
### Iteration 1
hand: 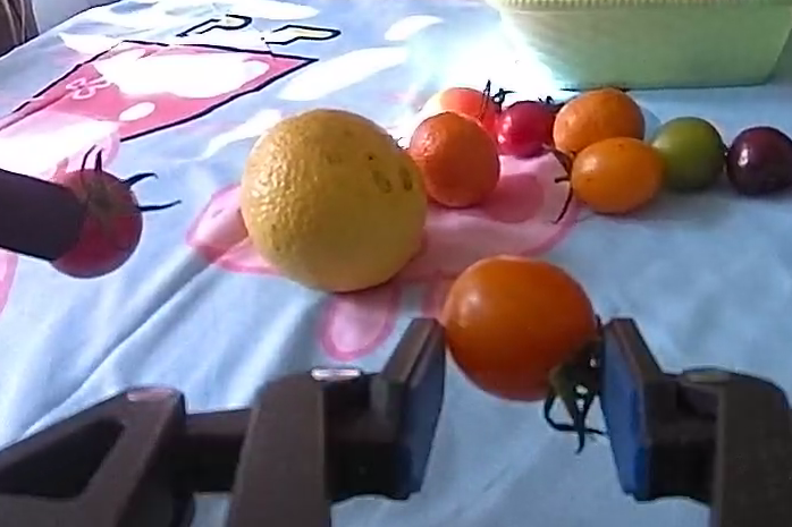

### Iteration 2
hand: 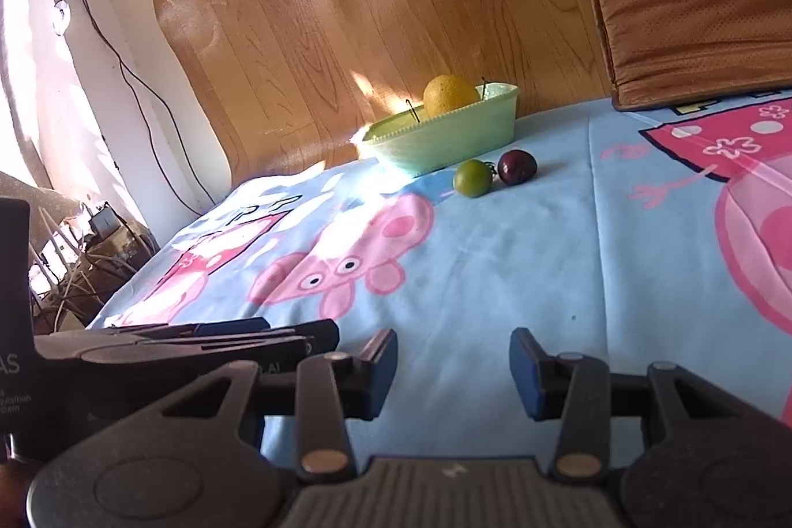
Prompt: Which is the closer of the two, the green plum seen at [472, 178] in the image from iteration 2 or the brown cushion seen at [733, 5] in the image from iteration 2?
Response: green plum

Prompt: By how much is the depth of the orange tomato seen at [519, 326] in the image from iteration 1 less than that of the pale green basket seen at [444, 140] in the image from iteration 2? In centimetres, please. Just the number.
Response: 28.1

